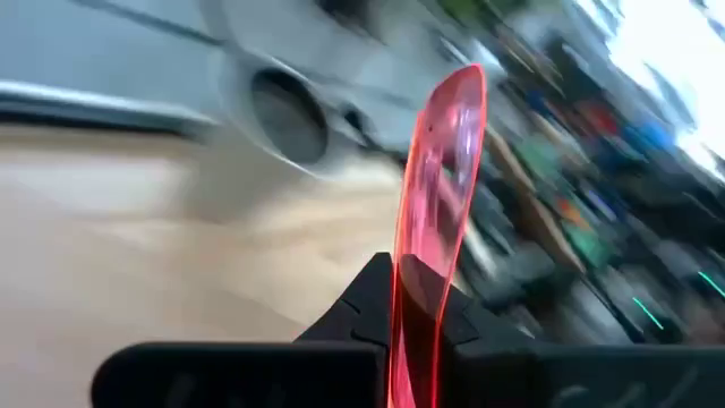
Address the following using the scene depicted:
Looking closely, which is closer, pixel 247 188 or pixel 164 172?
pixel 247 188

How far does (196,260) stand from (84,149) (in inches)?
5.48

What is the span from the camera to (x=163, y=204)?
0.355m

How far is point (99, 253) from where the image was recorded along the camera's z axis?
29.3 cm

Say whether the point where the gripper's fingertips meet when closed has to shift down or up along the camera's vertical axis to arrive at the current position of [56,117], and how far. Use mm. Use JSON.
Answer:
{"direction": "up", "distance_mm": 98}

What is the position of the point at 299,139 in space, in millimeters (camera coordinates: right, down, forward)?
(-63, -65, 355)

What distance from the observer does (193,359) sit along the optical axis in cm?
3.4

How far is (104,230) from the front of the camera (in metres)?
0.305

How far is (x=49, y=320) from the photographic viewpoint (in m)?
0.215

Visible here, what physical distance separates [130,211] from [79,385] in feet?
0.528

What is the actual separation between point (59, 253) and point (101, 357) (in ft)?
0.331

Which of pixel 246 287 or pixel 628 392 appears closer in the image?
pixel 628 392

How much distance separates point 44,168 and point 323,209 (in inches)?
12.15

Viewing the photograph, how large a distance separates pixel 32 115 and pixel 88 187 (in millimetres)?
76

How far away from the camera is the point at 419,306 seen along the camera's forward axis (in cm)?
7.6

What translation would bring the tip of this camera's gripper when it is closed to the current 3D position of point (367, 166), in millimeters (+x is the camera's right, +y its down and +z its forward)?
(-5, -96, 574)

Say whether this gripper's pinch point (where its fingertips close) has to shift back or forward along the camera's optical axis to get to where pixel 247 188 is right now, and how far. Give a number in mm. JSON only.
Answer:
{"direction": "forward", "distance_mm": 225}

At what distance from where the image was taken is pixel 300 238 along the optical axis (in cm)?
46.6

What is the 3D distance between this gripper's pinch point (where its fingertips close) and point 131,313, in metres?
0.238

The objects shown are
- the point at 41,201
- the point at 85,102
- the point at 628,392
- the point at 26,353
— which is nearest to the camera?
the point at 628,392

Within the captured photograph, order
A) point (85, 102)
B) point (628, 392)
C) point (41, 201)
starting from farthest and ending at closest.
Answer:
point (85, 102)
point (41, 201)
point (628, 392)

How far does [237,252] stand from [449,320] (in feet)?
1.168

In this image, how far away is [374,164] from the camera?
2.310ft

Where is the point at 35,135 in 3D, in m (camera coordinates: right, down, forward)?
(-0.275, -0.060, 0.304)

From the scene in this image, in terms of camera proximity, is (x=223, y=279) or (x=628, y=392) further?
(x=223, y=279)

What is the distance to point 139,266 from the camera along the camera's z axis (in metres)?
0.309

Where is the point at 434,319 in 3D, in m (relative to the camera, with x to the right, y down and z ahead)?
(0.013, 0.021, 0.069)
